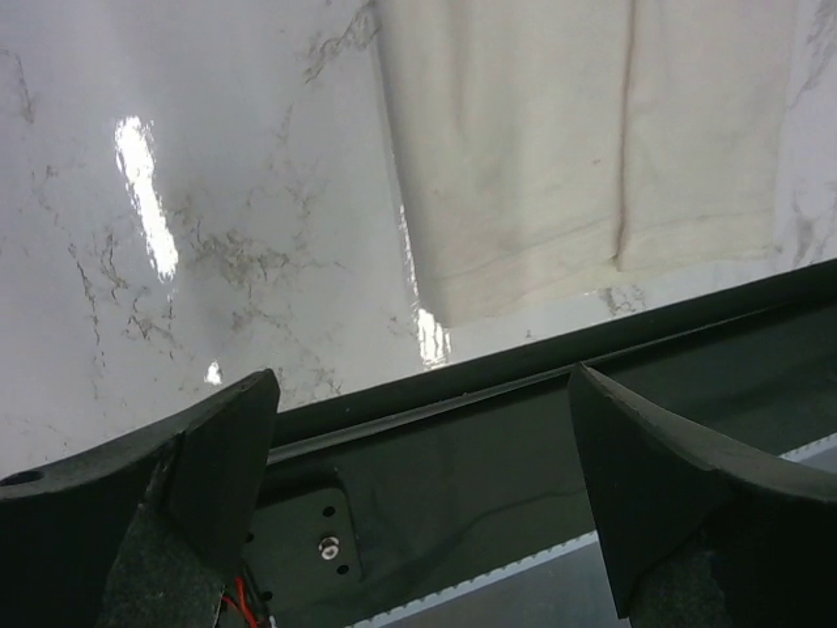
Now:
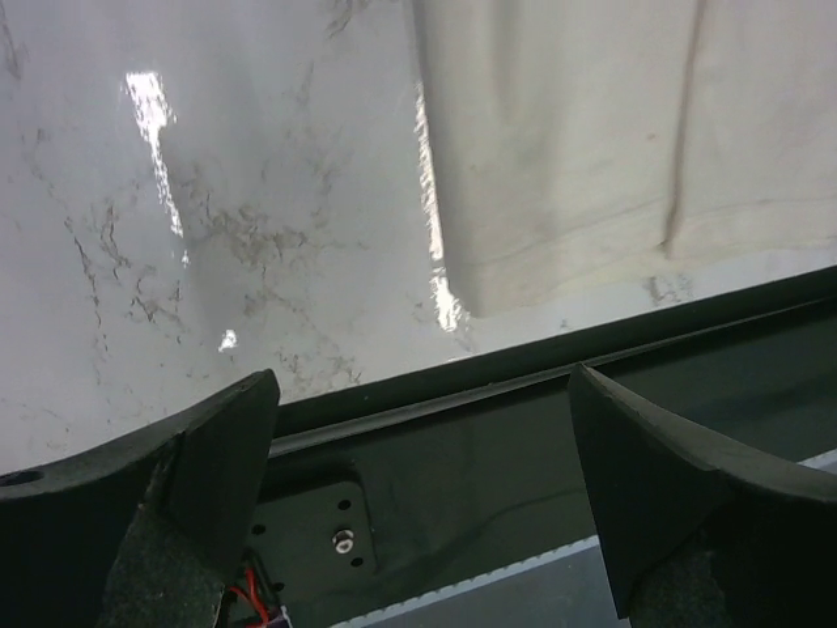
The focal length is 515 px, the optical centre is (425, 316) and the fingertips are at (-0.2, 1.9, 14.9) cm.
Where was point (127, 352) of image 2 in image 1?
[123, 368]
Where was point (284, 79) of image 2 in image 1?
[266, 118]
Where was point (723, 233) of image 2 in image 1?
[668, 247]
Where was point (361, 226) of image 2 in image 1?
[338, 247]
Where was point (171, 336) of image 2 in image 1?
[165, 352]
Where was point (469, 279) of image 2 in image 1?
[436, 292]
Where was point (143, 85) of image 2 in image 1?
[141, 126]
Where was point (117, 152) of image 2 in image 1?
[117, 185]
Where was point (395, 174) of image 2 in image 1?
[368, 199]
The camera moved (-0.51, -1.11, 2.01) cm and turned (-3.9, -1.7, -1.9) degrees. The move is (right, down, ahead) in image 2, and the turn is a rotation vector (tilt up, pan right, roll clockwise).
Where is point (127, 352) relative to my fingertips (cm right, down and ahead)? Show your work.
Match in image 1: (123, 368)
Lens distortion: small
With the camera's turn undone = (123, 368) rotated by (3.9, 1.7, 1.9) degrees = (143, 323)
Disparity in y = 323 - 352 = -29 px
Pixels from centre = 323 - 316 = 7 px
Depth = (focal length · move down - pixels from centre · move ahead) / disparity = (515 · (-1.11) - 7 · 2.01) / (-29) = (-571.65 - 14.07) / (-29) = -585.72 / (-29) = 20.2 cm
Right of the camera ≈ -11.9 cm
Down from the camera ≈ 1.5 cm
Offset = (right, down, depth) - fingertips = (-11.9, 1.5, 20.2) - (-0.2, 1.9, 14.9) = (-11.7, -0.4, 5.3) cm
Would closing now pinch that exact spot? no
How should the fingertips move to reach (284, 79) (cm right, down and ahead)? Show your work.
Match in image 1: (266, 118)
Lens distortion: small
With the camera's turn undone = (266, 118) rotated by (3.9, 1.7, 1.9) degrees = (286, 73)
Disparity in y = 73 - 79 = -6 px, too small to triangulate
Depth by eye ≈ 17.4 cm
Right of the camera = (x - centre x) · depth / focal length = (284 - 425) · 17.4 / 515 = -4.8 cm
Down from the camera = (y - centre y) · depth / focal length = (79 - 316) · 17.4 / 515 = -8.0 cm
Offset = (right, down, depth) - fingertips = (-4.8, -8.0, 17.4) - (-0.2, 1.9, 14.9) = (-4.6, -9.9, 2.5) cm
Would closing now pinch that exact spot? no
